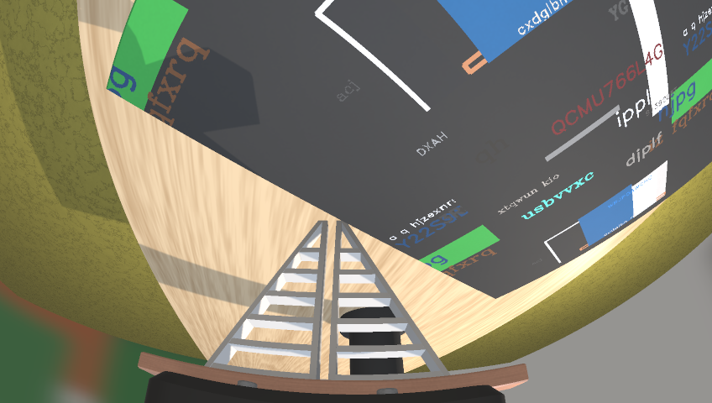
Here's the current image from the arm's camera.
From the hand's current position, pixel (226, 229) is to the left.
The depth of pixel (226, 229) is 22.4 cm.
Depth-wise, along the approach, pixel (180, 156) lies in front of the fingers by 5.9 cm.
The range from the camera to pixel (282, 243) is 24.0 cm.
